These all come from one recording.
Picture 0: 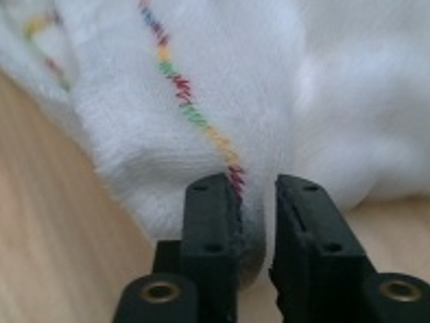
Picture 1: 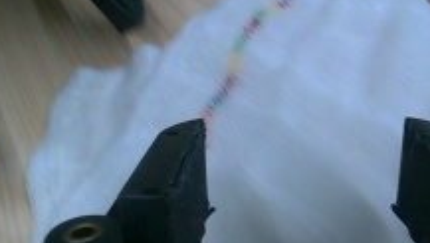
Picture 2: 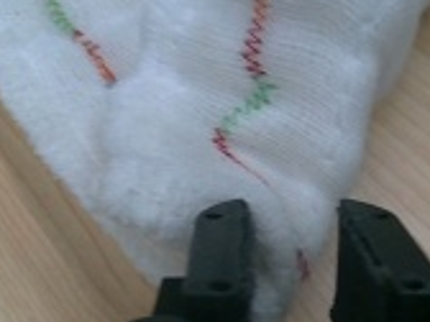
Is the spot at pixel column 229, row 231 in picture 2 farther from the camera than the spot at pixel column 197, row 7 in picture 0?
no
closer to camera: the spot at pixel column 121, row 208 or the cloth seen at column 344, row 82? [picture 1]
the spot at pixel column 121, row 208
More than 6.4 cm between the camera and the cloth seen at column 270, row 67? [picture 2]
yes
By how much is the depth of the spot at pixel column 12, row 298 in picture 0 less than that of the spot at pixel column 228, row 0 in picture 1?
5.7 cm
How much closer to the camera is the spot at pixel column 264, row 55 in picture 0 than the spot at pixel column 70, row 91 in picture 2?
2.3 cm
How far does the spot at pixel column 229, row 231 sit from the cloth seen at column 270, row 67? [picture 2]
4.2 cm
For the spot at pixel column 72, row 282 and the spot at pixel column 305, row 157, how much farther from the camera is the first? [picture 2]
2.1 cm
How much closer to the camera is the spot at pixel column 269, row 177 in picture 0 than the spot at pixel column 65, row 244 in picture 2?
3.0 cm
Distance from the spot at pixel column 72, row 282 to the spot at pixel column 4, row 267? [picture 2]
1.7 cm
